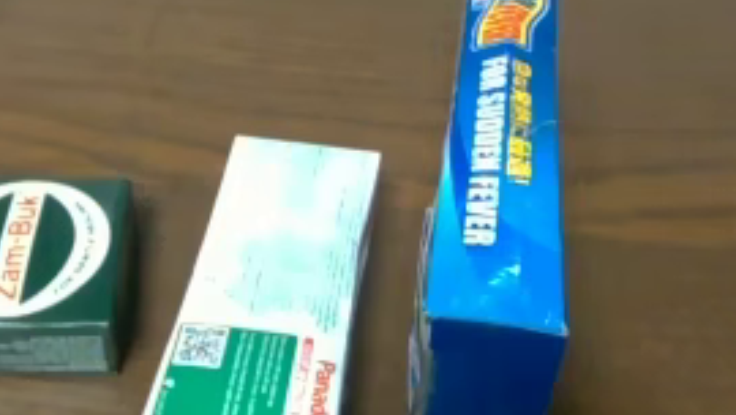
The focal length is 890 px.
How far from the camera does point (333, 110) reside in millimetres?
360

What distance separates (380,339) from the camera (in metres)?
0.279

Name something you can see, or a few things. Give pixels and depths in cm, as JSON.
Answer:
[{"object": "white-and-green box", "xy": [268, 318], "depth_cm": 24.7}, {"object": "dark green box", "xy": [12, 274], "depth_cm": 25.1}]

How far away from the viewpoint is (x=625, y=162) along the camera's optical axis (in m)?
0.352

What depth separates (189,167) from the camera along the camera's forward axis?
0.329 metres

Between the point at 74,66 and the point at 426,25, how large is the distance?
0.157 m

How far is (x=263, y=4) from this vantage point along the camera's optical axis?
0.413 metres

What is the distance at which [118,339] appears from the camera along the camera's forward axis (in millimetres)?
255

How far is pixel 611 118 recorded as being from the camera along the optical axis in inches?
14.61

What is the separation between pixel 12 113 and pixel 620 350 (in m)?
0.242

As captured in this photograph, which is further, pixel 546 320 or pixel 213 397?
pixel 213 397

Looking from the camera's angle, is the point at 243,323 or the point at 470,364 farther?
the point at 243,323

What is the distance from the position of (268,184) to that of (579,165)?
12.8cm

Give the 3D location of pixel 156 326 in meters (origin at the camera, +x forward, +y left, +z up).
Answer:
(0.275, 0.067, -0.038)

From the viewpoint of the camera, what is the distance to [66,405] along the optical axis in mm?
251

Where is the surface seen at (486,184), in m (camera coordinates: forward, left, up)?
(0.177, -0.023, 0.004)

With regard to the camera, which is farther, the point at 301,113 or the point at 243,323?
the point at 301,113

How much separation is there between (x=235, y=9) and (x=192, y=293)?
19.5cm
